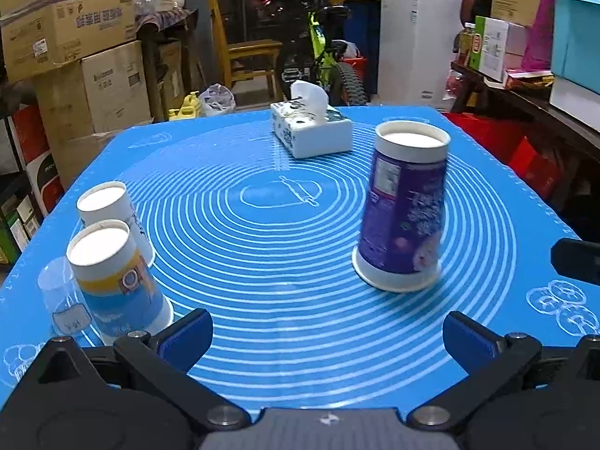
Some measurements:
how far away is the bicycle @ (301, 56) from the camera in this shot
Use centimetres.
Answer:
Its depth is about 157.8 cm.
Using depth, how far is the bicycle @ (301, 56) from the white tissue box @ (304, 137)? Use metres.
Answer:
They're about 1.320 m apart.
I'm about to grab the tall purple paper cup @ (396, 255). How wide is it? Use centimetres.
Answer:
Something like 6.1 cm.
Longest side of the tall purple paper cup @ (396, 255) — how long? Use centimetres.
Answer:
That's around 13.9 cm.
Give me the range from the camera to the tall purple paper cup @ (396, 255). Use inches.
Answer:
About 10.7 in.
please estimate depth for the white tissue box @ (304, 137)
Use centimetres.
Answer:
47.6 cm or so.
